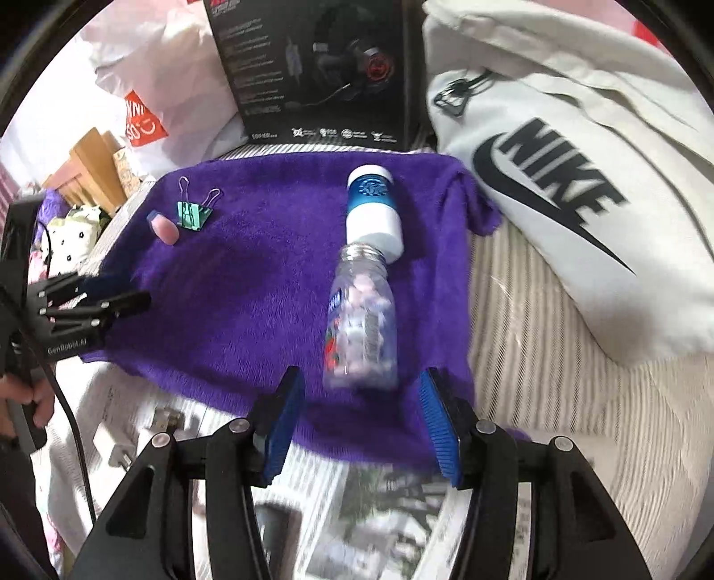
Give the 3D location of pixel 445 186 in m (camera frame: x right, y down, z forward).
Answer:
(0.061, -0.087, 0.183)

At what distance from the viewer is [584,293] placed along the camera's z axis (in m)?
0.144

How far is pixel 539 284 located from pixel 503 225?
0.061 m

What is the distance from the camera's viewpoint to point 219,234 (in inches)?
8.71

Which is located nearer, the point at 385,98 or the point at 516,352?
the point at 516,352

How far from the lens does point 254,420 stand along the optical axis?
7.7 centimetres

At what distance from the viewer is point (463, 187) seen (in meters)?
0.179

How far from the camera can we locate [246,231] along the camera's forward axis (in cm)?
21.8

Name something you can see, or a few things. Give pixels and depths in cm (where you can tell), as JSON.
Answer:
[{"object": "clear candy bottle", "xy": [361, 321]}, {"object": "grey Nike bag", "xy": [580, 178], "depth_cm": 11.2}, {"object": "eraser", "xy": [163, 229], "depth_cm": 20.4}]

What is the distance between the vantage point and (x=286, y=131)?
10.92 inches

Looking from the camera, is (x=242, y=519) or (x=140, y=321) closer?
(x=242, y=519)

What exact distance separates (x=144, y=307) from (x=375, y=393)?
0.203 m

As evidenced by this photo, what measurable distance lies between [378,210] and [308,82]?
0.187 metres

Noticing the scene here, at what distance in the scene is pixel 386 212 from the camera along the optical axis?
0.167 meters

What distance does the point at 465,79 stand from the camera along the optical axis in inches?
6.43

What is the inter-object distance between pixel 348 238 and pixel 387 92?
0.555 ft

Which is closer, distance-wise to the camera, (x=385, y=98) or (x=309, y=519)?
(x=309, y=519)

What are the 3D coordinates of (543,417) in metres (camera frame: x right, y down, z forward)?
(0.113, 0.071, 0.133)
